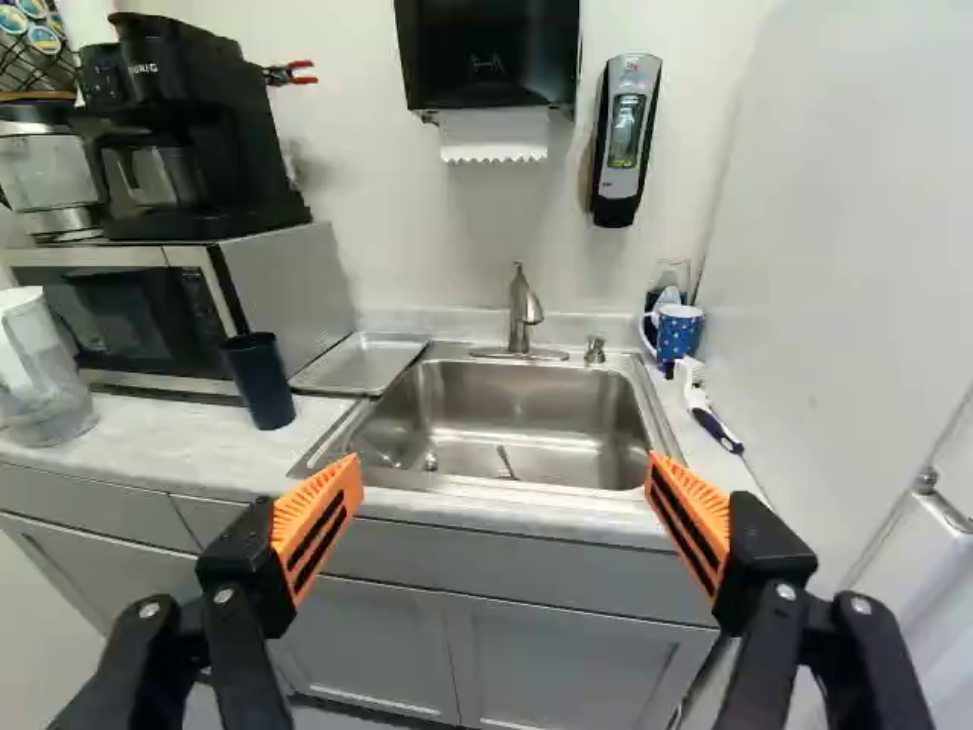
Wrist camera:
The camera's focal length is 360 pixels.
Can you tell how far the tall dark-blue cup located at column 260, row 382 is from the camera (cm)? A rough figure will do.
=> ~62 centimeters
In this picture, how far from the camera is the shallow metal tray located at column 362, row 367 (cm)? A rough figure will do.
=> ~89 centimeters
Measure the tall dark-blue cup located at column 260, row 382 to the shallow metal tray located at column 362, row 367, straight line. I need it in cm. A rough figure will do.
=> ~28 centimeters
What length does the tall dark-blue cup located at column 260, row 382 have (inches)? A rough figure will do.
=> ~7 inches
